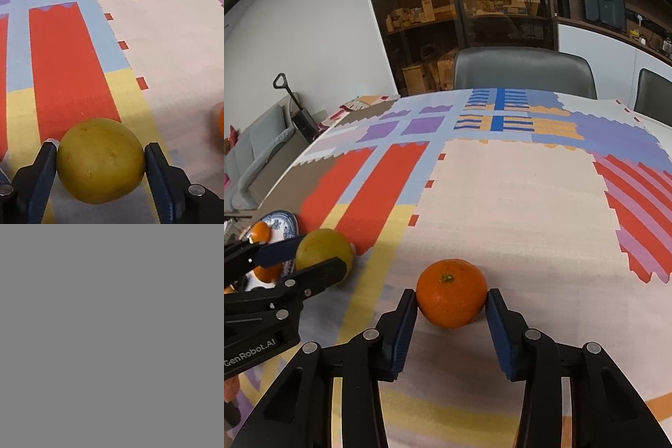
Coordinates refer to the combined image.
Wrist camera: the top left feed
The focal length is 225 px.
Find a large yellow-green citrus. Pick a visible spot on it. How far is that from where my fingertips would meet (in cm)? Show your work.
Where the fingertips would meet: at (99, 149), depth ≈ 13.1 cm
Large yellow-green citrus: at (99, 167), depth ≈ 10.1 cm
Ahead = object depth − fingertip depth = 10.1 − 13.1 = -3.0 cm
Right of the fingertips ≈ 0.0 cm
Down from the fingertips ≈ 0.1 cm
Total distance = √(ahead² + right² + down²) = √((-3.0)² + 0.0² + 0.1²) = 3.0 cm
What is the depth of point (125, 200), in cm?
13.4
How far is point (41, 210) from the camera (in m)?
0.082
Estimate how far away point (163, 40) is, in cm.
22.8
